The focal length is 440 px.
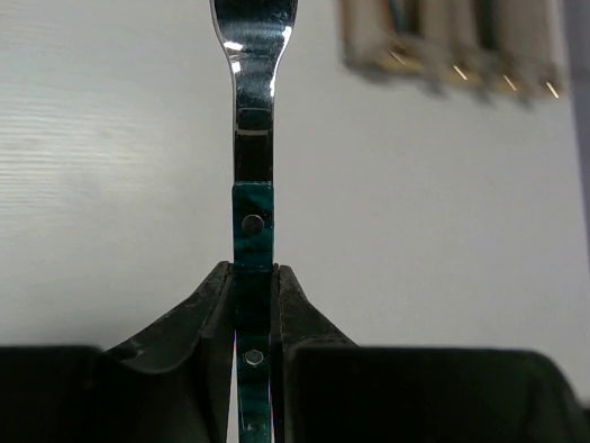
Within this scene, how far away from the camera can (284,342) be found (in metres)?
0.081

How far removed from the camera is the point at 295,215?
372 mm

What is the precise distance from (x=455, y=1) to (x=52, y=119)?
0.431m

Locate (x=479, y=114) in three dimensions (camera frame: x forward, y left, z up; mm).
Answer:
(504, -206, 120)

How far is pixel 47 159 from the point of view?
0.276 metres

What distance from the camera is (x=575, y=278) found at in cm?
59.2

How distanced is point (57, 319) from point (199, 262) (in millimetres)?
102

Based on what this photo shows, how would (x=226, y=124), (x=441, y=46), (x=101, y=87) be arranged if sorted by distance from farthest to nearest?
(x=441, y=46) > (x=226, y=124) > (x=101, y=87)

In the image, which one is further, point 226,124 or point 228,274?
point 226,124

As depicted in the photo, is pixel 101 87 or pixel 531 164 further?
pixel 531 164

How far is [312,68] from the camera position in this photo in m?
0.388

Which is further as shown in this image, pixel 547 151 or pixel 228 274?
pixel 547 151

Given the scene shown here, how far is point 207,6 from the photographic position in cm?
33.8

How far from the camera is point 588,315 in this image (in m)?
0.607

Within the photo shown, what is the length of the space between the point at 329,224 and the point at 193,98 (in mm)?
155

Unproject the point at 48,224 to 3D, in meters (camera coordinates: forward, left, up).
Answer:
(0.275, 0.159, -0.002)

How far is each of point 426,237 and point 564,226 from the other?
254mm

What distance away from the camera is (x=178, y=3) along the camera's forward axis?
0.326 m

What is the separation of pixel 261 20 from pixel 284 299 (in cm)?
6.7

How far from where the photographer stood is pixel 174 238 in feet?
1.043

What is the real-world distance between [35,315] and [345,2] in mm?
365

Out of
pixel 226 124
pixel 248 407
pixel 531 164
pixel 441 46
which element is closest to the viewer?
pixel 248 407

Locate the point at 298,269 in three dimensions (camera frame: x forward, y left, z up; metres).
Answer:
(0.372, -0.002, -0.040)
